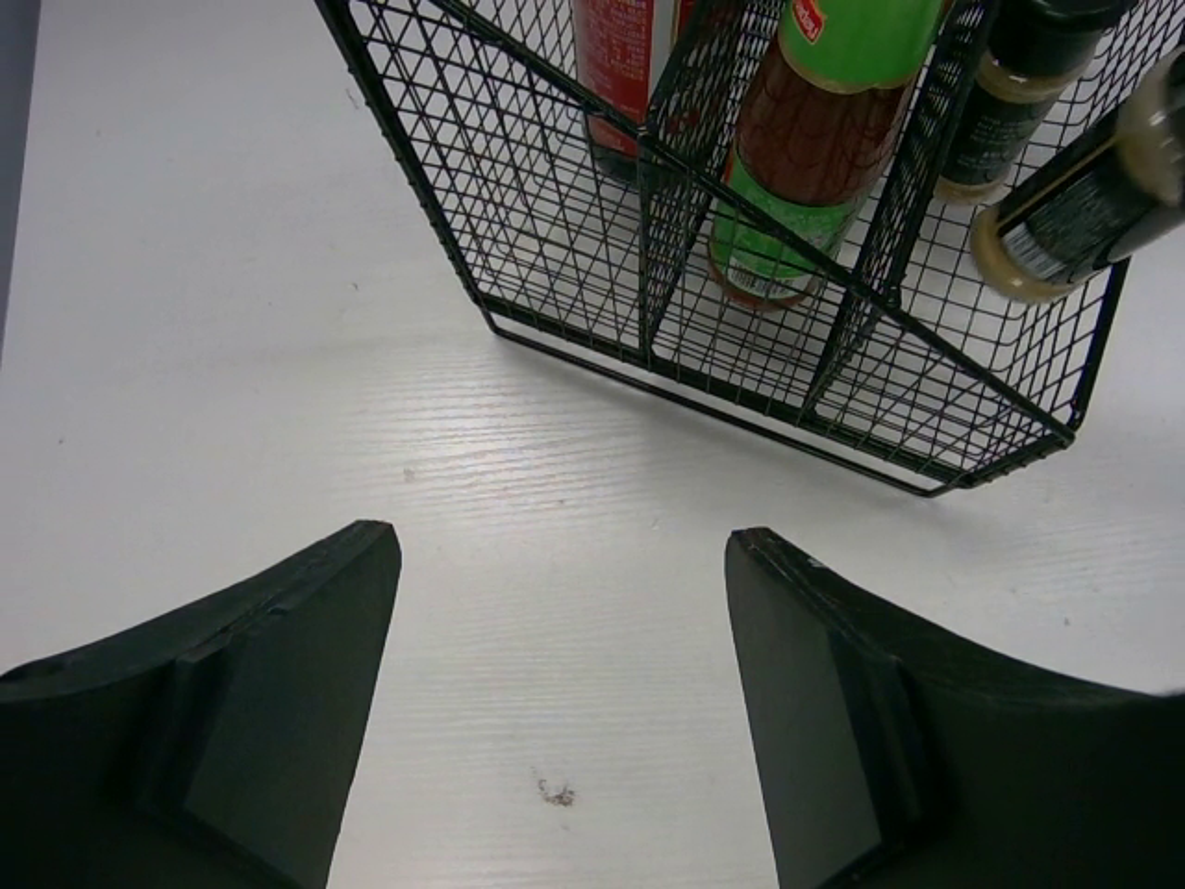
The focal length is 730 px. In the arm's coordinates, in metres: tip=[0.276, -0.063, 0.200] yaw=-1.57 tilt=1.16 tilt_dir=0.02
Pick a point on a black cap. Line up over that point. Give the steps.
Black cap: at (1043, 37)
Going straight down, the gripper lands at: (593, 605)
Offset right in the image: about 0.154 m
Offset up in the image: about 0.175 m
Image right, in the arm's axes = (cos(yaw), sin(yaw)) = (cos(-1.57), sin(-1.57)) = (0.001, -1.000)
Image up, in the arm's axes = (-sin(yaw), cos(yaw)) = (1.000, 0.001)
Move = offset right * image right + offset up * image up = 0.154 * (0.001, -1.000) + 0.175 * (1.000, 0.001) = (0.175, -0.154) m
Target = tip + move = (0.276, -0.063) + (0.175, -0.154) = (0.451, -0.217) m
Length of the move = sqrt(0.175^2 + (-0.154)^2) = 0.233 m
Lined up before the move (within 0.02 m)? 0.233 >= 0.02, so no
